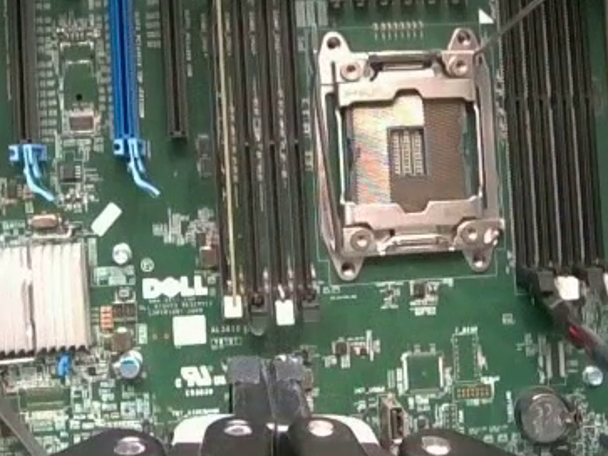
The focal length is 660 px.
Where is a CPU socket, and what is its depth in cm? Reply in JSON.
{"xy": [404, 119], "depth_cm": 27.5}
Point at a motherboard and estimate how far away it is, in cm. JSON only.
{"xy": [247, 128], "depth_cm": 27.1}
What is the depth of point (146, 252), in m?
0.271
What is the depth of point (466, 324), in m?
0.276
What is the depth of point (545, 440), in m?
0.271
